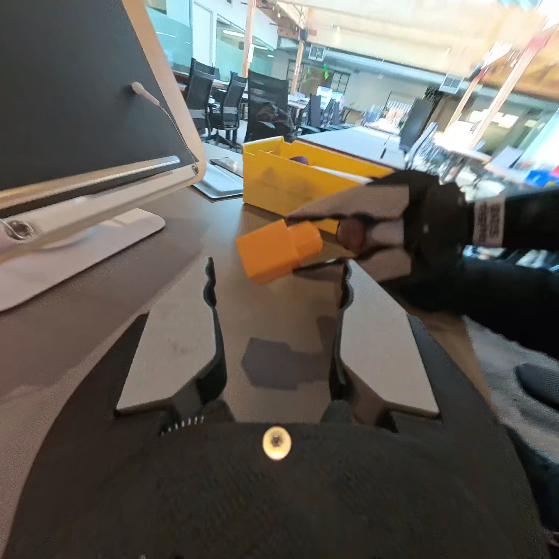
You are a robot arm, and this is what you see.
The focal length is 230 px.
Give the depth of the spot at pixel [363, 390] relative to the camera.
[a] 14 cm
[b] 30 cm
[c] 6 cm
c
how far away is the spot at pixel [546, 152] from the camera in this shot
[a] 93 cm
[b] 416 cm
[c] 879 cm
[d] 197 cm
b
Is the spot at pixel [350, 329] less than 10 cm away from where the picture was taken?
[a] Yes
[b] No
a
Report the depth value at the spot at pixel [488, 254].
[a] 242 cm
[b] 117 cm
a
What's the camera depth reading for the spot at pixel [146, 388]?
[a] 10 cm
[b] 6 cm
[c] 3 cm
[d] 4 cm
b
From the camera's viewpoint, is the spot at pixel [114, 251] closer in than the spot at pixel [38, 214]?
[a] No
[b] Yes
a
